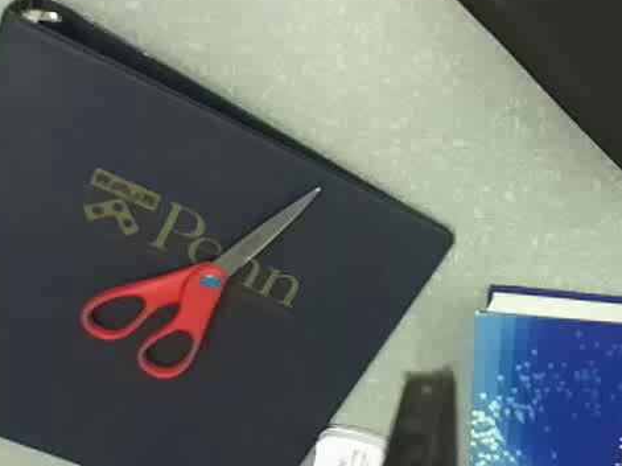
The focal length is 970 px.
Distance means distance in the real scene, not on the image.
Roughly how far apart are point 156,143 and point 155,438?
0.23 meters

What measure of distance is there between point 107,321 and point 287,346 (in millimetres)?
110

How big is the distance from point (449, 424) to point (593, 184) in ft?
1.37

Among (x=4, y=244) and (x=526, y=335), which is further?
(x=4, y=244)

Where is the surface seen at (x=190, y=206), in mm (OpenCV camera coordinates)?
(-66, -15, 586)

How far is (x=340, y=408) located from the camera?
65.5cm

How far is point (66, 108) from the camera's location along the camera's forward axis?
0.57 meters

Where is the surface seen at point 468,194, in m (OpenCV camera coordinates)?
(0.090, -0.023, 0.557)

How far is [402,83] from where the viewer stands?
535 millimetres

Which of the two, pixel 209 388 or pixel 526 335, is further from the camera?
pixel 209 388

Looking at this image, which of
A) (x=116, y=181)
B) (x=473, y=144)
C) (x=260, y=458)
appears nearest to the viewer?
(x=473, y=144)

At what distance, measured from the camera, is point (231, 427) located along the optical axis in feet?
2.21

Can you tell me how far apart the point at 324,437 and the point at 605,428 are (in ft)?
0.65

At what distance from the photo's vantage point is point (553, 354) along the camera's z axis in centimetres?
55.2

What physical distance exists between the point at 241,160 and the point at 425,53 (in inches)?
4.77

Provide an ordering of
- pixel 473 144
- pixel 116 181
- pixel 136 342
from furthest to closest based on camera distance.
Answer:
pixel 136 342
pixel 116 181
pixel 473 144

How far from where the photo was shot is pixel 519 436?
1.921 feet

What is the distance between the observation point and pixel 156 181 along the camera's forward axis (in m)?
0.58

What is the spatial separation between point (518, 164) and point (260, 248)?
160mm

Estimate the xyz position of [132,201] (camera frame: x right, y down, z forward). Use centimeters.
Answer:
(-9.8, -1.7, 59.1)

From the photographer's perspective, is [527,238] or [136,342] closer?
[527,238]

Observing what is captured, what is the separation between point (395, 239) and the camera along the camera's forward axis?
576mm

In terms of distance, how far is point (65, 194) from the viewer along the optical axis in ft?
1.96
